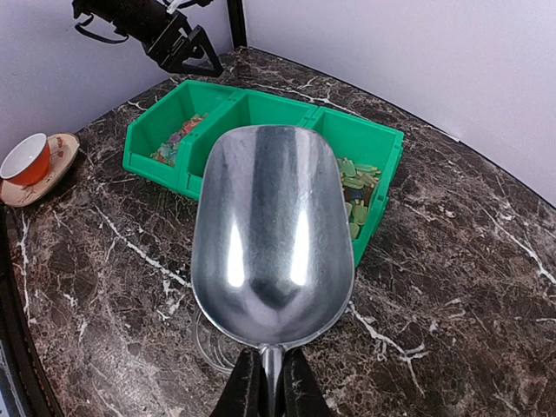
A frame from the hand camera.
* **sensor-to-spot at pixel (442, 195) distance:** 15.0 inches
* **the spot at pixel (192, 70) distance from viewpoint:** 13.7 inches
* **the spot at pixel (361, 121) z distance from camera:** 14.4 inches
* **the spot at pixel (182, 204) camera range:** 15.7 inches
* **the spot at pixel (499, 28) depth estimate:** 11.6 inches
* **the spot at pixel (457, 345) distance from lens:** 10.1 inches
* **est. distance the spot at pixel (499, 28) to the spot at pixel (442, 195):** 11.1 inches
